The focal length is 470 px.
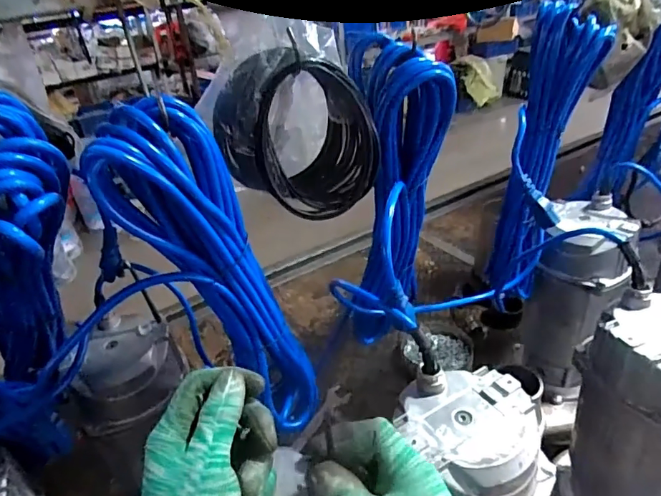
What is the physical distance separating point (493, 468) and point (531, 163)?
0.365 metres

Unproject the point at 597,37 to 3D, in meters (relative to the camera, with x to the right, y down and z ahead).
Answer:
(0.277, -0.219, 0.499)

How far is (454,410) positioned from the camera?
0.408 meters

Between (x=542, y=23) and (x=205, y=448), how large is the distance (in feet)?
1.743

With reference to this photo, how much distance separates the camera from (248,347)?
430 millimetres

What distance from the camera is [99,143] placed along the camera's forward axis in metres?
0.290

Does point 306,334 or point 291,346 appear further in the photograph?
point 306,334

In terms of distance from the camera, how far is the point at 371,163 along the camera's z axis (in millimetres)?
410

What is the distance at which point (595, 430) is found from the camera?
1.738ft

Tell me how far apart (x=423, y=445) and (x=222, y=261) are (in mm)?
218

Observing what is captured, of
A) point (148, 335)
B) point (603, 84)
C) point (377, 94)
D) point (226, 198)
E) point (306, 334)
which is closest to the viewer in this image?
point (226, 198)

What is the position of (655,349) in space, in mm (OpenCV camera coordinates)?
(299, 94, 444)

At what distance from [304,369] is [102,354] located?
0.762 ft

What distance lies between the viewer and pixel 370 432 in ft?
1.142

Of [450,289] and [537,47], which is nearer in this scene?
[537,47]

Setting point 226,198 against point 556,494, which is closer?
point 226,198

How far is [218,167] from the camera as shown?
0.352 meters

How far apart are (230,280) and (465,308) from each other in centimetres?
83.0

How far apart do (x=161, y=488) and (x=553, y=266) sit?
0.570m

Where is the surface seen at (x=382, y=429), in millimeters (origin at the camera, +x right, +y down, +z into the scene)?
(38, 134, 348)

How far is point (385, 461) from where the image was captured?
33.5 cm

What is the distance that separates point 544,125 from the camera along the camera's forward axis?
55.6cm

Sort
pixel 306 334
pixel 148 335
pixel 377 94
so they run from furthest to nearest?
pixel 306 334 → pixel 148 335 → pixel 377 94
